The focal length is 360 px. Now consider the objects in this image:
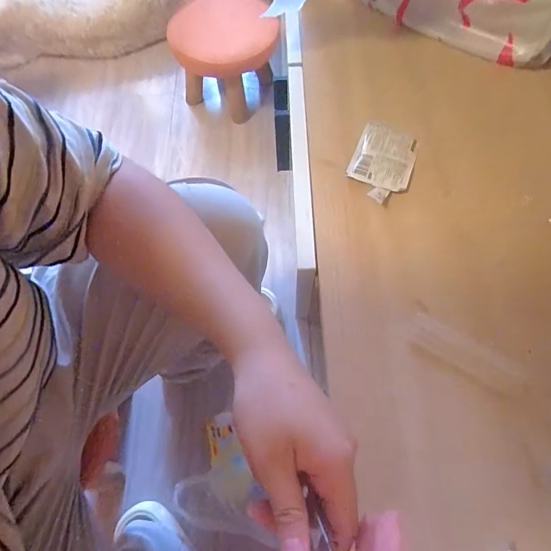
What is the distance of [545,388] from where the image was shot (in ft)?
0.947

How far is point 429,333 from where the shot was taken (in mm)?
317

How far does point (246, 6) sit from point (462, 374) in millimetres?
1107

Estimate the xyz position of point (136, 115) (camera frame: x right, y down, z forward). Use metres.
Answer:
(-0.461, -0.530, 1.198)

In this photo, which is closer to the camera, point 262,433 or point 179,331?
point 262,433

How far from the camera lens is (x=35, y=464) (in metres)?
0.347

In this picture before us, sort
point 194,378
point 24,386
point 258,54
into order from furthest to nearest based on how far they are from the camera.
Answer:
point 258,54
point 194,378
point 24,386

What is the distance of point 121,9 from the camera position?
1128 mm

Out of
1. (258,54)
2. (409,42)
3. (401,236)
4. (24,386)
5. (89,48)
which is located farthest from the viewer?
(89,48)

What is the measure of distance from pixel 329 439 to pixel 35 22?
145.4 centimetres

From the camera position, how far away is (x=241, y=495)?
2.107 feet

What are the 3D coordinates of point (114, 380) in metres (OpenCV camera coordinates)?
(-0.194, 0.126, 0.433)

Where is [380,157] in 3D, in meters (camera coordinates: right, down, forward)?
(0.115, -0.128, 0.393)

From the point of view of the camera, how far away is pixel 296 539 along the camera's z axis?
0.632 feet

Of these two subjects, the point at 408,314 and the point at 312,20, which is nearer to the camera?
the point at 408,314

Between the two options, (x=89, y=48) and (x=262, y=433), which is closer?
(x=262, y=433)

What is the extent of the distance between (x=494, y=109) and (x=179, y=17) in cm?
101.3

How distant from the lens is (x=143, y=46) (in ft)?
3.899

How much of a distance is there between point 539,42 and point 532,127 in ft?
0.306

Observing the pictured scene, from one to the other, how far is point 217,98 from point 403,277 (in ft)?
3.245

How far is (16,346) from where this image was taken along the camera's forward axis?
0.284 m

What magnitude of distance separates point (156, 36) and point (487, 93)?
1.117 metres

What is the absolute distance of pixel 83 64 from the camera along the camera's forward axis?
1.188 meters
